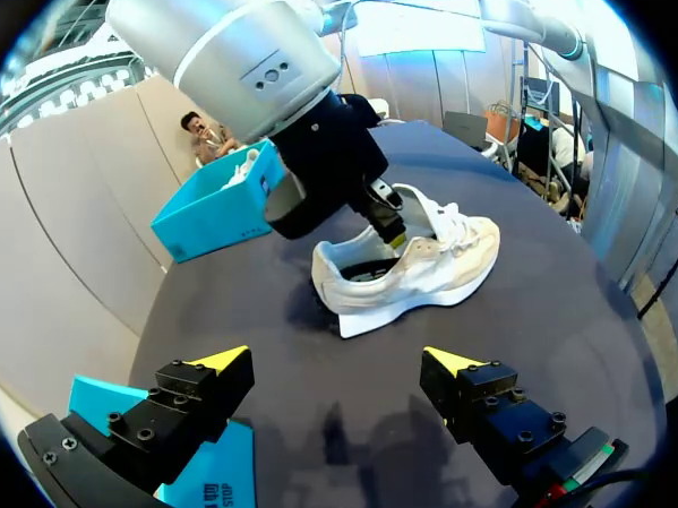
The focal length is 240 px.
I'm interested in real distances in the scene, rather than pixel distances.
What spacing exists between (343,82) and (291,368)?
95.22 inches

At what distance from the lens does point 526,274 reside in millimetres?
291

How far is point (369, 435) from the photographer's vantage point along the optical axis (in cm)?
20.4

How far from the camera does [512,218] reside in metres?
0.384

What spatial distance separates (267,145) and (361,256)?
55.9 centimetres

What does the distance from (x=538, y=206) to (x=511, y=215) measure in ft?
0.322

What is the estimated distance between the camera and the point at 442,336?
269mm

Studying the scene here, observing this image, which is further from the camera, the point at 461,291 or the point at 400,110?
the point at 400,110

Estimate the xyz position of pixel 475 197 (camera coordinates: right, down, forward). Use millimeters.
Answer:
(302, -127, 457)

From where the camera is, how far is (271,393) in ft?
0.865

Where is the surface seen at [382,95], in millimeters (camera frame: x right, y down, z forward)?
(416, -1541, 1932)

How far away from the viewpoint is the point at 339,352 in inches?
11.43

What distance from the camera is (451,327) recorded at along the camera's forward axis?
27.4 cm

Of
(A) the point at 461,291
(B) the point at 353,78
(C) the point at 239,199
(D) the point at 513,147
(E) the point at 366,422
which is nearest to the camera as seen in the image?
(E) the point at 366,422

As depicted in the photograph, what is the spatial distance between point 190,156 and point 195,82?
2.673 metres

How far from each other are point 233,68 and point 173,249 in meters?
0.571

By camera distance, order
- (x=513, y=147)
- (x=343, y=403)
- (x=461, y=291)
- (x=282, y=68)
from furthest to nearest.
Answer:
(x=513, y=147)
(x=461, y=291)
(x=343, y=403)
(x=282, y=68)

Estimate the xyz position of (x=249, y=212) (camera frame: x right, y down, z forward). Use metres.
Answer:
(-0.194, -0.092, 0.490)

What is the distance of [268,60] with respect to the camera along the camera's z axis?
0.312 ft

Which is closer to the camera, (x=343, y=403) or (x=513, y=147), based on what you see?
(x=343, y=403)

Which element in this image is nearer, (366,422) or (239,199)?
(366,422)

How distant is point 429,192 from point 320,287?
0.370 metres

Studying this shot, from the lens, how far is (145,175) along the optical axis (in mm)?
1584
